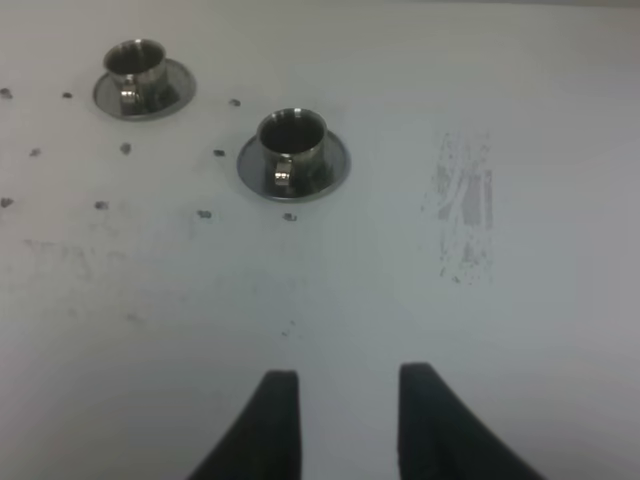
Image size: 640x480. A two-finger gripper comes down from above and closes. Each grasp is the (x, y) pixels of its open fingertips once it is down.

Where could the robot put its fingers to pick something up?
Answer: [[240, 163], [340, 154]]

